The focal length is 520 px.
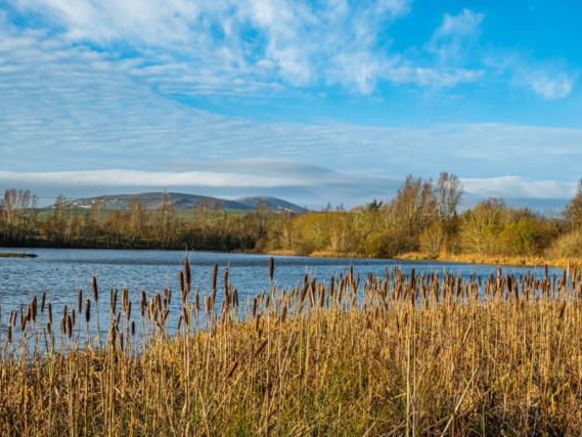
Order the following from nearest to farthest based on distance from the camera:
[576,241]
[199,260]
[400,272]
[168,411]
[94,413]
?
[168,411] < [94,413] < [400,272] < [576,241] < [199,260]

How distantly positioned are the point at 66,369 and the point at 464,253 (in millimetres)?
51094

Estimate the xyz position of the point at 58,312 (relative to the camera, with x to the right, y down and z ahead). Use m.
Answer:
(-5.49, 2.23, 12.28)

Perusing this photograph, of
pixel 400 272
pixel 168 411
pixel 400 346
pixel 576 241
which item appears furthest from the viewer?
pixel 576 241

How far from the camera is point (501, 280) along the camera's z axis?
713cm

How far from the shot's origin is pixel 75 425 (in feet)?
9.42

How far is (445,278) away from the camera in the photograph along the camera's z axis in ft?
20.8

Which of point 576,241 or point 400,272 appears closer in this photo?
point 400,272

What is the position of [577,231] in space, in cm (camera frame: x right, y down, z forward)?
(1861, 87, 3322)

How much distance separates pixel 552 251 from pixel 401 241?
20.4 meters

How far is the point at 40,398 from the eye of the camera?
125 inches

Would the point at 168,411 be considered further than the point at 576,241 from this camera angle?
No

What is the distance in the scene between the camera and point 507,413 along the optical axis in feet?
13.8

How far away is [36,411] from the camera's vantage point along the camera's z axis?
326cm

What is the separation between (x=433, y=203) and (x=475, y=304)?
65689 millimetres

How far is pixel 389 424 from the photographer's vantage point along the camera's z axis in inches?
150

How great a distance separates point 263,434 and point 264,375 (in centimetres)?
192

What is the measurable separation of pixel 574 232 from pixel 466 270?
7909mm

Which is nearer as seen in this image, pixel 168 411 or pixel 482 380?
pixel 168 411

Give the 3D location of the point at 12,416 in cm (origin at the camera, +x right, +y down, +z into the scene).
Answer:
(-177, 126, 332)

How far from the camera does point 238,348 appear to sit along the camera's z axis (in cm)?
554

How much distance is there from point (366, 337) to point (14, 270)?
28254 millimetres

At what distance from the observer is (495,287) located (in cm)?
737
